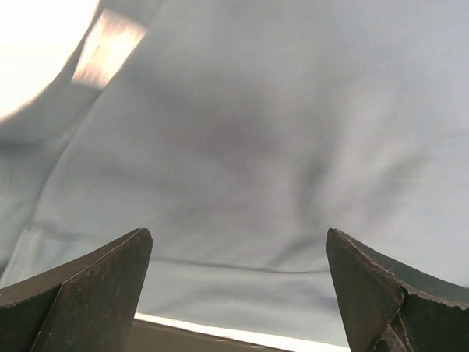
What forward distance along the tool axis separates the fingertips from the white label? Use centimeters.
8
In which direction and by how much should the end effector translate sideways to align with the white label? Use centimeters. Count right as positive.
-6
